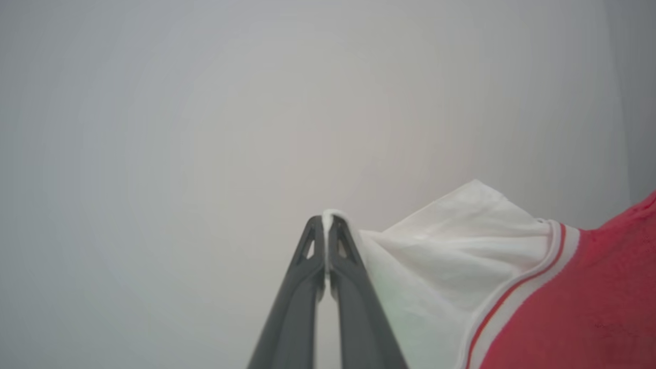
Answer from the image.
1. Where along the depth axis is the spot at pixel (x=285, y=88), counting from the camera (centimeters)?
The depth is 40.9 centimeters.
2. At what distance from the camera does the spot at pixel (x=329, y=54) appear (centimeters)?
Roughly 42.0 centimeters from the viewpoint.
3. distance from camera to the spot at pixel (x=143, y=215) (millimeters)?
I'd estimate 385 millimeters.
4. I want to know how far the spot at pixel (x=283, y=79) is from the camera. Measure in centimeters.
Roughly 40.7 centimeters from the viewpoint.
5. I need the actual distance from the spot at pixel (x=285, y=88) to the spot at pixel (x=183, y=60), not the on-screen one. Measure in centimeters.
approx 15.4 centimeters
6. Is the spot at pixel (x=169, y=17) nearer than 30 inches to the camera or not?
Yep.
